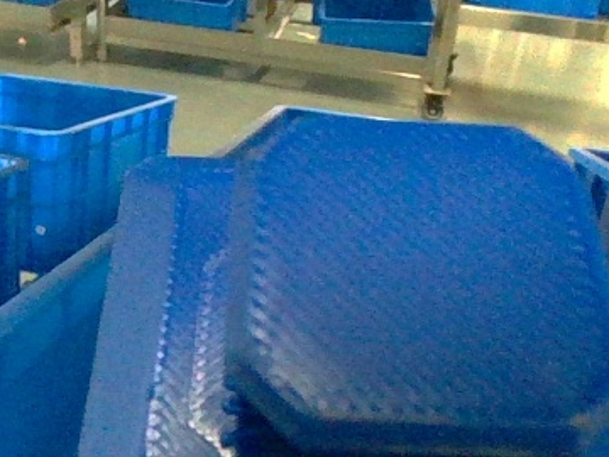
Where along the depth axis is pixel x=17, y=117, counting from the camera?
It's roughly 1.097 m from the lens.
What's the distance to pixel x=82, y=197 from the camera position?
It's about 0.769 m away.
Now find how far pixel x=259, y=300 is from pixel x=322, y=291.
Somewhere around 0.006 m.
Range to pixel x=80, y=112?
It's 1.083 m away.
Tell me the distance from the camera to pixel x=259, y=300.
Roughly 0.061 m from the viewpoint.
Depth to pixel x=234, y=435, please.
That's 0.063 m.
What's the distance from my viewpoint to pixel x=290, y=232?
Looks like 0.066 m.
